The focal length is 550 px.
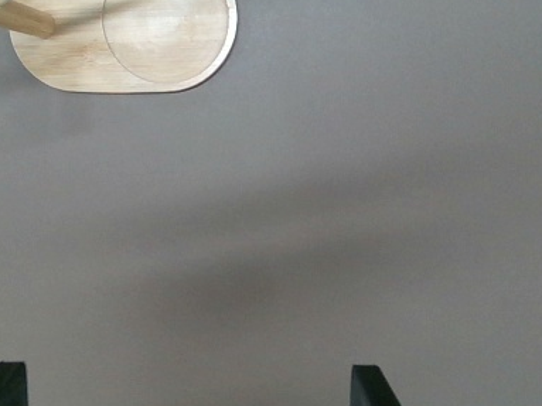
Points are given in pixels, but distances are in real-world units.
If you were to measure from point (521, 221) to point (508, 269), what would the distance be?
4.9cm

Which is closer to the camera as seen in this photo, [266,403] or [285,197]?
[285,197]

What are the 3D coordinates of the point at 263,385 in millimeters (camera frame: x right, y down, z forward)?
(-9, 188, 582)

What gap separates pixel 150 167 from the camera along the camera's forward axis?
0.531 m

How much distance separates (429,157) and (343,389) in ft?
0.830

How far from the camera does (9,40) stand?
0.501 m

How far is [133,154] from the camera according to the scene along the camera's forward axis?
0.527m

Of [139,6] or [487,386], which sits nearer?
[139,6]

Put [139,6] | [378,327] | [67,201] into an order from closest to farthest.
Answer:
[139,6] → [67,201] → [378,327]

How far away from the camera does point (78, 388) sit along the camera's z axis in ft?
1.895

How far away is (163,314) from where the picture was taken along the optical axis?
563 mm

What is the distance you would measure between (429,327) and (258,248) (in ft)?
0.624

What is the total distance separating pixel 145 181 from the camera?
0.533 m

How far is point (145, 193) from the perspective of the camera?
0.536 m

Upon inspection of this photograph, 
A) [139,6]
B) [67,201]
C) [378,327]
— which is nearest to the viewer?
[139,6]

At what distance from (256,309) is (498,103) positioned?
30.7cm

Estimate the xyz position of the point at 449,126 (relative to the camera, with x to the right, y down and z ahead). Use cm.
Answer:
(16.8, -7.3, 53.2)

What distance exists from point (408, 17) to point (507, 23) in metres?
0.091

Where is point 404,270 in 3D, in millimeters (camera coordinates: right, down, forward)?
(130, 66, 561)

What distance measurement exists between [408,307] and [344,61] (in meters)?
0.252

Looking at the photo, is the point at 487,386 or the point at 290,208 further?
the point at 487,386

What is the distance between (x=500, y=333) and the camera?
1.894 ft

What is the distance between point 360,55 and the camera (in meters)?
0.515
